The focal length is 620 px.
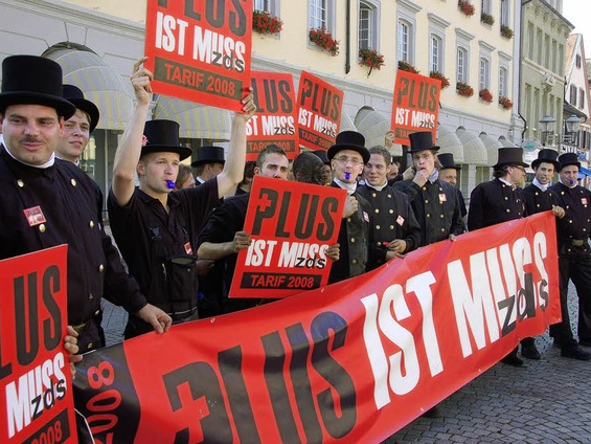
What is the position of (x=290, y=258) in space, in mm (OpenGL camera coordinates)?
(-32, -221, -3792)

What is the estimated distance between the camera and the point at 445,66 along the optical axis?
22866 millimetres

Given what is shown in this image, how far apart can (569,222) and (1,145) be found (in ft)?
19.2

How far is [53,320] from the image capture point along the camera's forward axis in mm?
2264

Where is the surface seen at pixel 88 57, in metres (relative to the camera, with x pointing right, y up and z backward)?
(-3.23, 2.57, -9.70)

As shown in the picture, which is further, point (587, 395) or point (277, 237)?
point (587, 395)

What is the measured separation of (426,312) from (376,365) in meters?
0.75

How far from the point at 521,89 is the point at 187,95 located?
3094 centimetres

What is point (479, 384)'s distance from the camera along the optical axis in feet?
17.7

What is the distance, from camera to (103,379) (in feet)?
8.61

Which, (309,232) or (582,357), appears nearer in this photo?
(309,232)

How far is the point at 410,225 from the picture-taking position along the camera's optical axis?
5.28 meters

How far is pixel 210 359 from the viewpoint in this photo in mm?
3068

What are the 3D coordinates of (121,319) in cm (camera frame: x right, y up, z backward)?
(-222, -125, -795)

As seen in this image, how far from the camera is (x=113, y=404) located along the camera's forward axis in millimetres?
2626

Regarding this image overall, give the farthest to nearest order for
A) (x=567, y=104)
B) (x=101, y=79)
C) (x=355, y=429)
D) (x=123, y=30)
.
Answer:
(x=567, y=104)
(x=123, y=30)
(x=101, y=79)
(x=355, y=429)

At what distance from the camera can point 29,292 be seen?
2.13 metres

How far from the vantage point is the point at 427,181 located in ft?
19.7

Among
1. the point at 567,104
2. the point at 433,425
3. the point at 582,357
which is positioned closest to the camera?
the point at 433,425

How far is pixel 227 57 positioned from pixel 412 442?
2.84 m

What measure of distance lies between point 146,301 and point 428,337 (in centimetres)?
214

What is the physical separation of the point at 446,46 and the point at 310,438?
2163 centimetres

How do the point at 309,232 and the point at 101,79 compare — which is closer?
the point at 309,232
